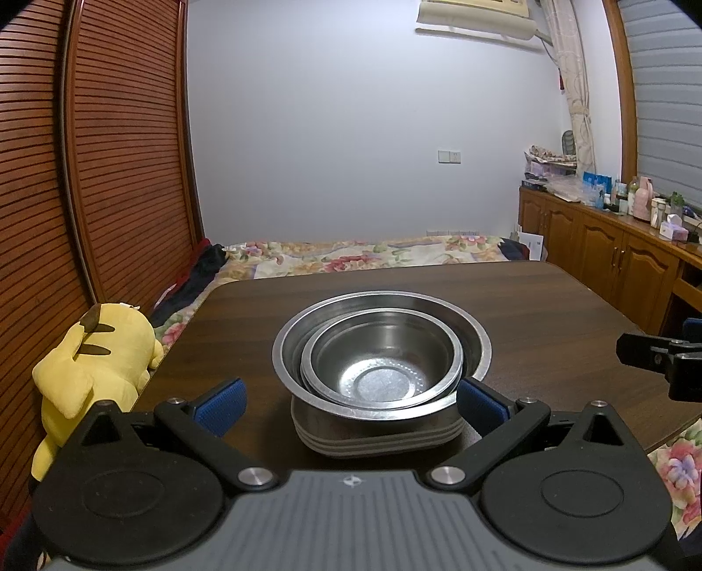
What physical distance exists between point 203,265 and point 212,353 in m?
1.032

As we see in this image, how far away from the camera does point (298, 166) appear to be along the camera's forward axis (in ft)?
7.007

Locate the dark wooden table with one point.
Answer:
[527, 303]

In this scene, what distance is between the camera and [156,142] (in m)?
0.970

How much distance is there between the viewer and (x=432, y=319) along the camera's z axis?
0.294m

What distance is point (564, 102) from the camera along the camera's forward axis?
180.5 cm

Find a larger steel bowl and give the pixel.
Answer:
(472, 336)

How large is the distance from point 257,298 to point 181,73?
127.8cm

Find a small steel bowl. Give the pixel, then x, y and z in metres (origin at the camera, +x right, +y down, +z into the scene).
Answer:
(381,360), at (0.025, 0.053, 0.306)

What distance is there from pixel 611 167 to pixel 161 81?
8.343ft

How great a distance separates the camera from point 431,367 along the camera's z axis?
0.284 m

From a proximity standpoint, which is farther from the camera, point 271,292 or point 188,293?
point 188,293

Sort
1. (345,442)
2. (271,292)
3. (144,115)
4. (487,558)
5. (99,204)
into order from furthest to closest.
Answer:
(144,115) → (99,204) → (271,292) → (345,442) → (487,558)

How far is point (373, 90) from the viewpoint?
75.11 inches

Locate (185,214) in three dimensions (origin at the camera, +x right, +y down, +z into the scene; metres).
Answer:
(-0.755, -0.404, 1.278)

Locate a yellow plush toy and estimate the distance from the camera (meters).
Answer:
(92, 369), 0.517 meters

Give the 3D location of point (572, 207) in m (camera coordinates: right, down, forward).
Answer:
(1.302, -0.580, 1.570)

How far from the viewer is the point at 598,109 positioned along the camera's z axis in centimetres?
145.2

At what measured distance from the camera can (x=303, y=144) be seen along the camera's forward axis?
2.068 m

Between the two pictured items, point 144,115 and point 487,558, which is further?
point 144,115

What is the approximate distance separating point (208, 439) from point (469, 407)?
99 mm

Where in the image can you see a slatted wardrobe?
(88, 154)
